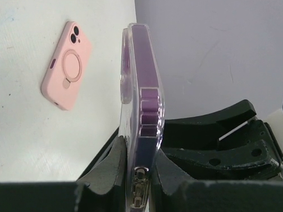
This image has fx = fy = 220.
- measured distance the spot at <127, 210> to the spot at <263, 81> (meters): 0.767
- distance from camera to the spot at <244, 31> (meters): 0.691
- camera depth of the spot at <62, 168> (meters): 0.386
